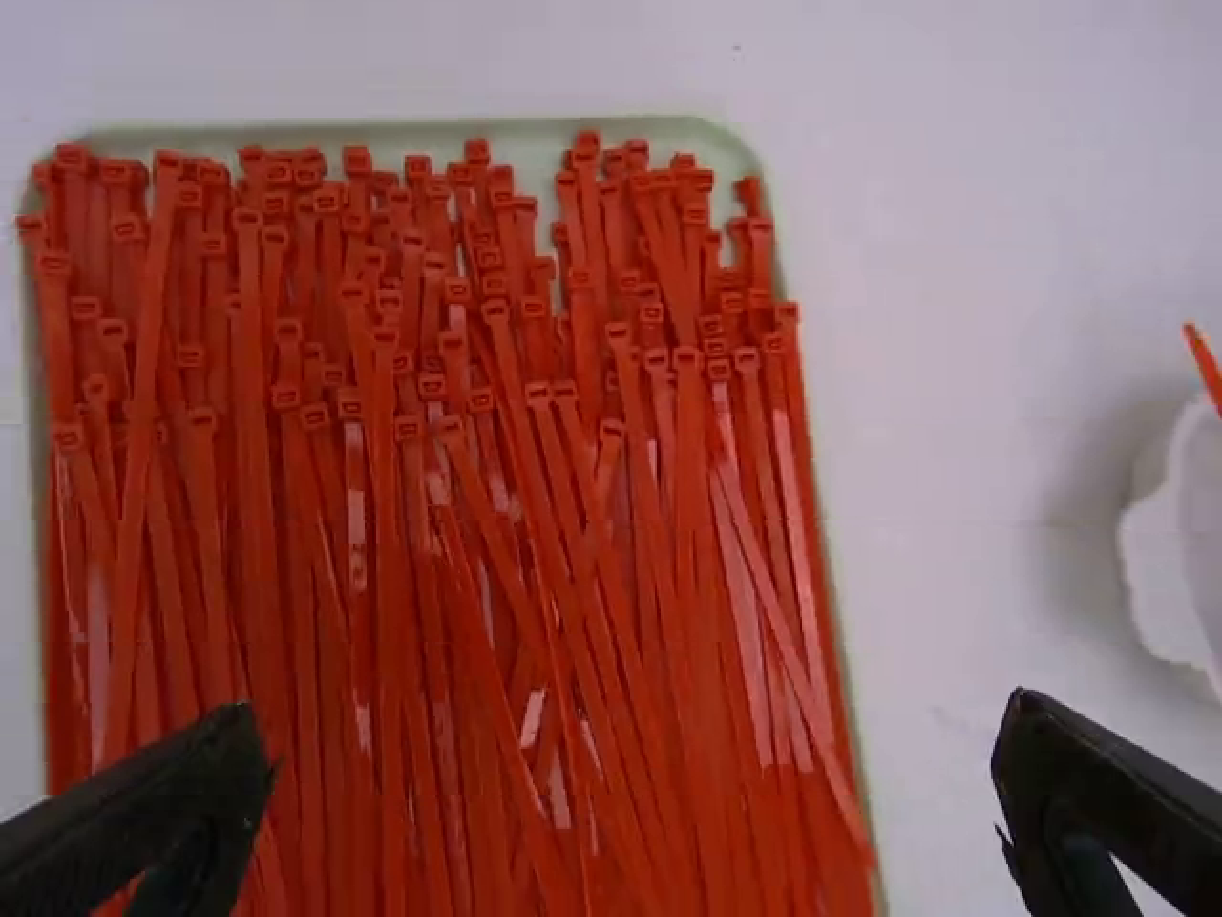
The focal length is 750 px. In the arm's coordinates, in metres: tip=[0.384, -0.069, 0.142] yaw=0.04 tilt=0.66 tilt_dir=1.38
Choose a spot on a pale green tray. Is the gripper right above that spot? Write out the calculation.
Pale green tray: pixel (736, 144)
Going straight down, the gripper lands at: (550, 655)
Gap right in the picture: about 0.072 m
Gap up in the picture: about 0.197 m
Picture right, in the arm's axes = (cos(yaw), sin(yaw)) = (cos(0.04), sin(0.04)) = (0.999, 0.040)
Picture up, in the arm's axes = (-sin(yaw), cos(yaw)) = (-0.040, 0.999)
Move = gap right * picture right + gap up * picture up = 0.072 * (0.999, 0.040) + 0.197 * (-0.040, 0.999) = (0.064, 0.200) m
Target = tip + move = (0.384, -0.069) + (0.064, 0.200) = (0.448, 0.131) m
Length of the move = sqrt(0.064^2 + 0.200^2) = 0.210 m
Lined up (within 0.02 m)? 0.210 >= 0.02, so no
